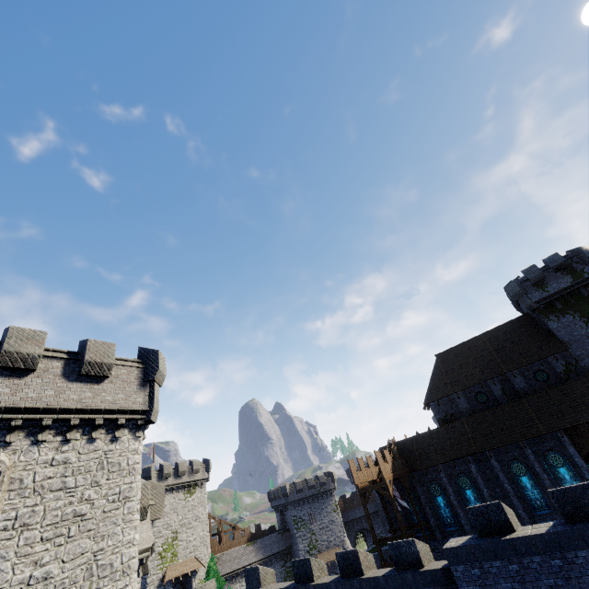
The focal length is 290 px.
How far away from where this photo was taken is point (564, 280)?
3047 centimetres

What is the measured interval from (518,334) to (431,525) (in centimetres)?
2223

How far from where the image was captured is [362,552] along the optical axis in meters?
14.2

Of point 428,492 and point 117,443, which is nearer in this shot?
point 117,443

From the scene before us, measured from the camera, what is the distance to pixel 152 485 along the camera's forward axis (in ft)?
65.1

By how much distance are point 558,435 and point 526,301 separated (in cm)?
1339

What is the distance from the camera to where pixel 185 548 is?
4191 cm

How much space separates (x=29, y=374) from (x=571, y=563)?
21.4m

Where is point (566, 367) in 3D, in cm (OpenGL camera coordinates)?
(2652, -713, -2872)

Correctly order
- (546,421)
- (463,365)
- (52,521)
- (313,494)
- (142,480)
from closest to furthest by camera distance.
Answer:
(52,521) → (142,480) → (546,421) → (463,365) → (313,494)

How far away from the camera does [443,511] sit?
29.3 m

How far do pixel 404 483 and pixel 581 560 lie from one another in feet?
73.1

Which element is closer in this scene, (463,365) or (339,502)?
(463,365)

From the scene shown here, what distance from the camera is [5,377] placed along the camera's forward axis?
40.2ft

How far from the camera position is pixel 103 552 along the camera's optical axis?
11.9m

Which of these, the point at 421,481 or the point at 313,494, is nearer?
the point at 421,481

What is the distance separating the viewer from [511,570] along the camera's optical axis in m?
10.3

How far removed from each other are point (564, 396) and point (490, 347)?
28.1ft

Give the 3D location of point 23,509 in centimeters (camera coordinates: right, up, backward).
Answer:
(-1008, -799, -1095)

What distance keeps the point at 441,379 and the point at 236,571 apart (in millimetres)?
44025

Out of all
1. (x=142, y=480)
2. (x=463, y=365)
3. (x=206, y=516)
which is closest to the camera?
(x=142, y=480)

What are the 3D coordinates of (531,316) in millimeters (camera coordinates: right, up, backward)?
(27309, -2492, -33938)

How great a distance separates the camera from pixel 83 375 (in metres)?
14.3
